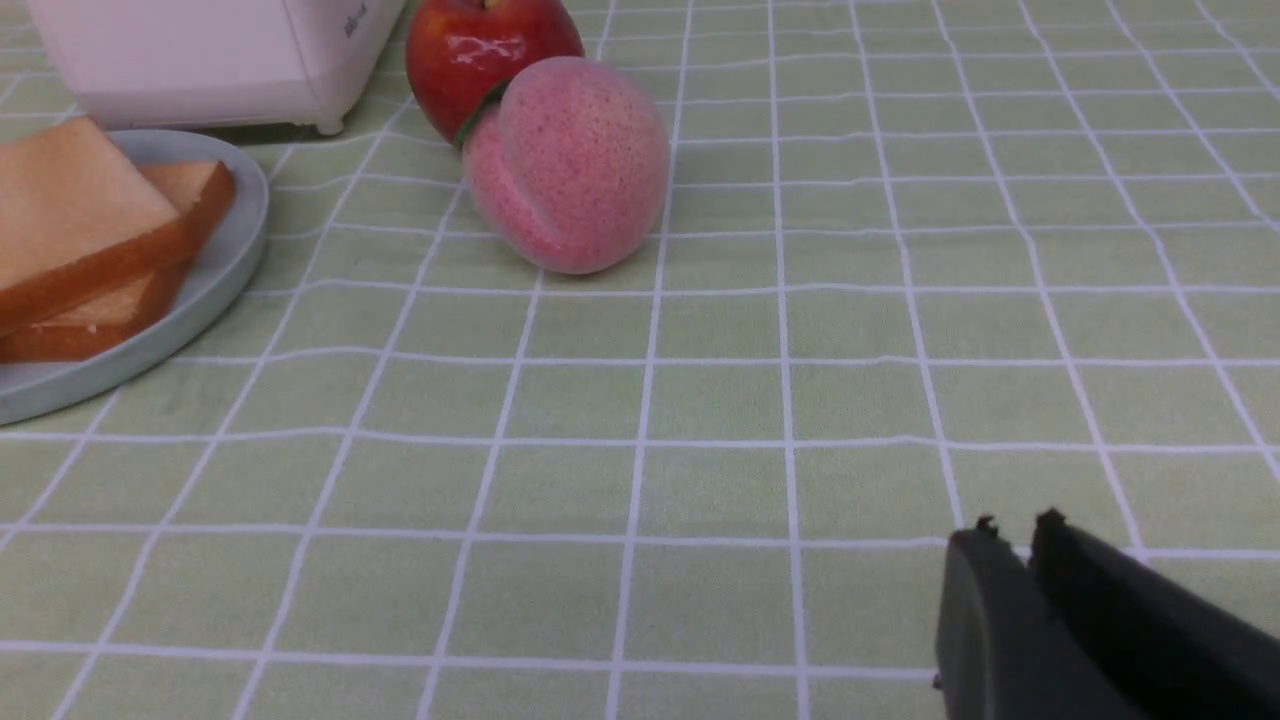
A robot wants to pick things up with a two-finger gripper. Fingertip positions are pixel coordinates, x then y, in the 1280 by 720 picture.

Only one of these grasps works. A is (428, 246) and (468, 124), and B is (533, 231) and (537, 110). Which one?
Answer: B

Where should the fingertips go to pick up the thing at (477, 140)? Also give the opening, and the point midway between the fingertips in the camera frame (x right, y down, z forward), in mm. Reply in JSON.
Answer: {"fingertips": [[444, 172], [680, 134]], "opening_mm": 90, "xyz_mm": [-36, -84, 342]}

